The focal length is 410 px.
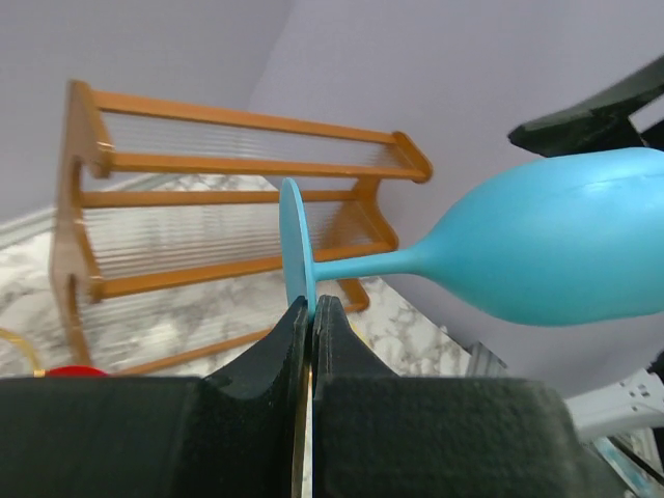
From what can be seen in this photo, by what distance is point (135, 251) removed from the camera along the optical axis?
622 mm

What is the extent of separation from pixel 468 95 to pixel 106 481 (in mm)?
793

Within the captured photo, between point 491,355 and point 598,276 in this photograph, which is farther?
point 491,355

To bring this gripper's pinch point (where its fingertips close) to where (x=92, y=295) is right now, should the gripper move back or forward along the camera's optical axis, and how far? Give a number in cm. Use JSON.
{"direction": "forward", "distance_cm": 24.5}

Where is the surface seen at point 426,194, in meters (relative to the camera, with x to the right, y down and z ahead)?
(0.186, -0.123, 0.833)

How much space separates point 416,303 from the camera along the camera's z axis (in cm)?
95.4

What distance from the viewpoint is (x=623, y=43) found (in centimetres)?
59.6

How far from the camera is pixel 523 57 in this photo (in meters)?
0.66

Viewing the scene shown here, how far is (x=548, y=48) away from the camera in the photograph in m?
0.64

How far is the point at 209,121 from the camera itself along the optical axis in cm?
45.6

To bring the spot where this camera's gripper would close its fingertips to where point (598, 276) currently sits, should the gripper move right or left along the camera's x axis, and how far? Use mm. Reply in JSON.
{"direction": "right", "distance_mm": 105}

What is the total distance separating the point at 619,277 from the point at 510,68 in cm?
63.8

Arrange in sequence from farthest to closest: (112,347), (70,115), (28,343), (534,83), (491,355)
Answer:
(491,355) > (534,83) > (112,347) > (28,343) > (70,115)

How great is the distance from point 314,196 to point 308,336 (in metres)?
0.61

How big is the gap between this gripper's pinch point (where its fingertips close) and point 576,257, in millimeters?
98

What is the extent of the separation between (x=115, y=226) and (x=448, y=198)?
60.6 centimetres

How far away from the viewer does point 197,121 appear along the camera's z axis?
17.69 inches

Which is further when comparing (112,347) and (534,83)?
(534,83)

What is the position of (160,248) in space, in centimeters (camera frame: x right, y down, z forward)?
(-27.8, -1.0, 64.3)

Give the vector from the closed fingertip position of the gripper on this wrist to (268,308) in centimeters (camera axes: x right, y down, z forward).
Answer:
(-11.0, 7.5, 55.4)

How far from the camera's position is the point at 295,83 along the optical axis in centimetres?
85.4

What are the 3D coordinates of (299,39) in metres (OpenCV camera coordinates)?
(-0.073, -0.429, 0.809)

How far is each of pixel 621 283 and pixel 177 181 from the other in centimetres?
77.1

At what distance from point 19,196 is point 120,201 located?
0.20 meters

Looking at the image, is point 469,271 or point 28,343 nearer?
point 469,271

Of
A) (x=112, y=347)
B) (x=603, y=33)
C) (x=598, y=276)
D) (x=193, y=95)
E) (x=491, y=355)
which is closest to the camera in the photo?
(x=598, y=276)

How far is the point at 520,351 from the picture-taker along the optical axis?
89.9cm
